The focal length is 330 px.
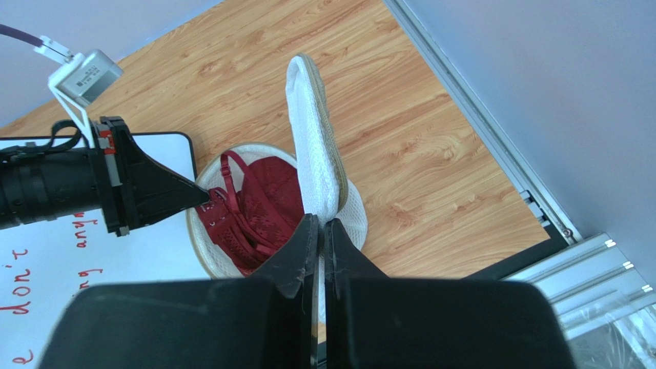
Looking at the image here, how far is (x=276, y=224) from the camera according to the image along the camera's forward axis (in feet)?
1.147

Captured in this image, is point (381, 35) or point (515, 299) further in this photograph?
point (381, 35)

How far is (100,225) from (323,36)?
0.490 meters

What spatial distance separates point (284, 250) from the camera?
98 mm

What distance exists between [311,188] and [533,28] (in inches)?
14.44

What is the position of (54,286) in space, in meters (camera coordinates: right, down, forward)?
(-0.350, 0.134, 0.425)

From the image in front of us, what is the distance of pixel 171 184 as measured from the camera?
12.99 inches

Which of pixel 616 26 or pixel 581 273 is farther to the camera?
pixel 581 273

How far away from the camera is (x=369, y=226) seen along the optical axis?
19.40 inches

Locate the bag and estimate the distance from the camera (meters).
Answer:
(315, 154), 0.139 meters

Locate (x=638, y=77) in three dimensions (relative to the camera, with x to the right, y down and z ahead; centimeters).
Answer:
(27.0, -9.1, 28.1)

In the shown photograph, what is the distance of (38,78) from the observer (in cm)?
70.8

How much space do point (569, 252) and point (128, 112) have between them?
804 millimetres

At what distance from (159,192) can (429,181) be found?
14.18 inches

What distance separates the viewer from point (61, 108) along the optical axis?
0.736m

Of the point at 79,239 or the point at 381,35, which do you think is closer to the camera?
the point at 79,239

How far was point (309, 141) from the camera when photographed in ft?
0.473

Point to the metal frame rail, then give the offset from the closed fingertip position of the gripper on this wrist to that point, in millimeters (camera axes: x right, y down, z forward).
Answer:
(495, 151), offset (257, -65, 341)

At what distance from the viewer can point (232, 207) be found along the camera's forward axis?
1.183ft
